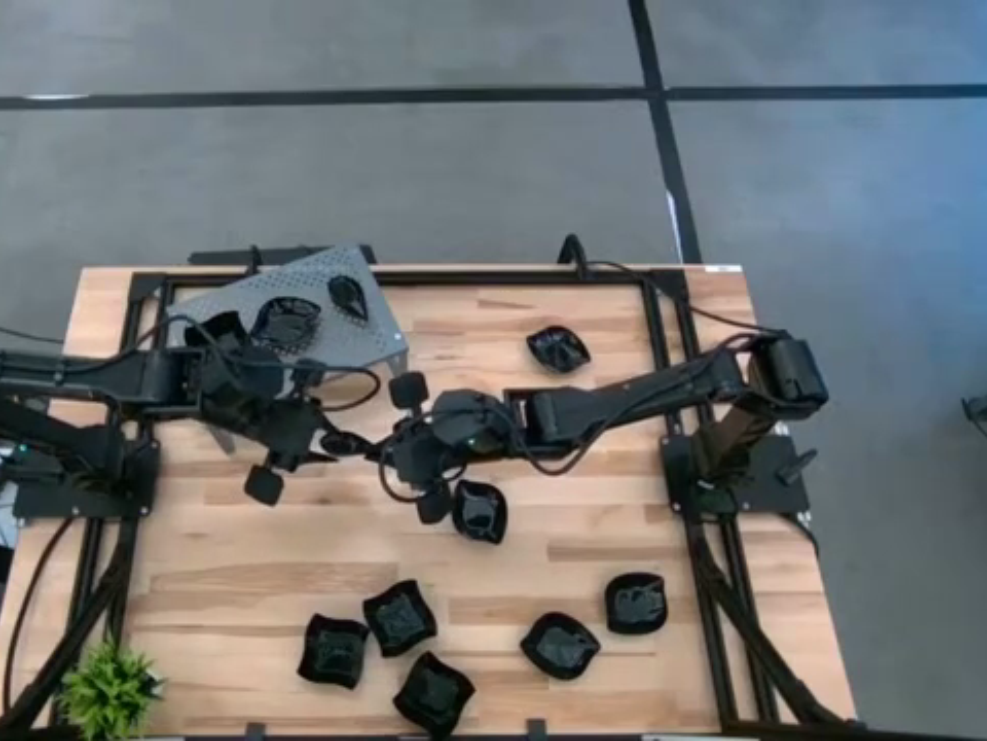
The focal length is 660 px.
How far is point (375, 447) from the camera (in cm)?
85.0
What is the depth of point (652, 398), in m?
0.684
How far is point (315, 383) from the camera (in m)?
0.799
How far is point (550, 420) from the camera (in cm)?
72.9
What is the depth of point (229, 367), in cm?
67.9
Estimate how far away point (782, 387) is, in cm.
66.7
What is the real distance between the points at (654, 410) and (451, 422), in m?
0.214
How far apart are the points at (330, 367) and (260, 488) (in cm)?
16.8
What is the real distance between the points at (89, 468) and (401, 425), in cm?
43.3
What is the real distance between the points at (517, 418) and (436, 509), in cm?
16.4
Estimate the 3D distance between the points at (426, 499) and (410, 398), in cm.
12.6
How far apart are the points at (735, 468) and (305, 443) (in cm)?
57.8
